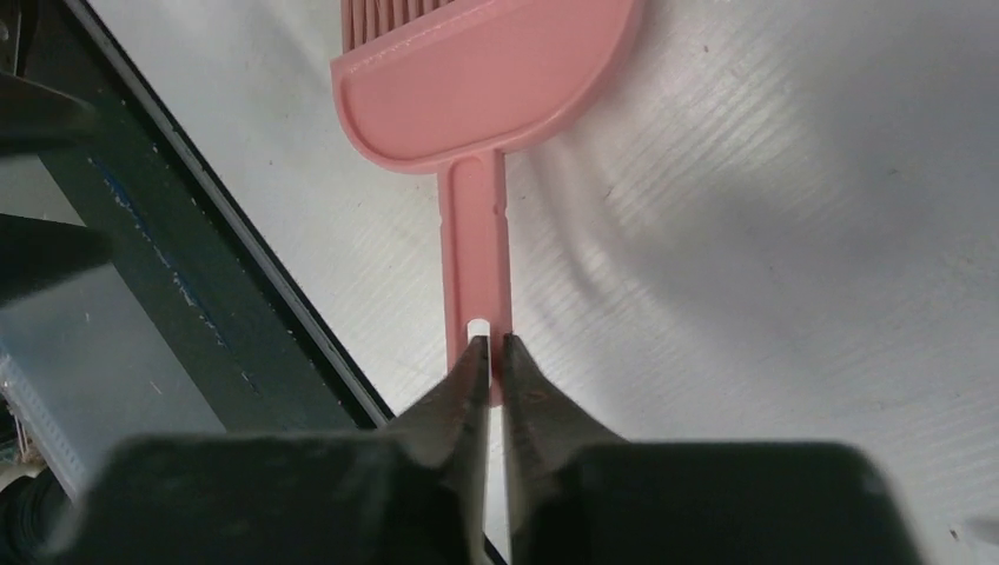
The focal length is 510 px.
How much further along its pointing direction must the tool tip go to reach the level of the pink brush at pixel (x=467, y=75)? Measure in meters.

0.070

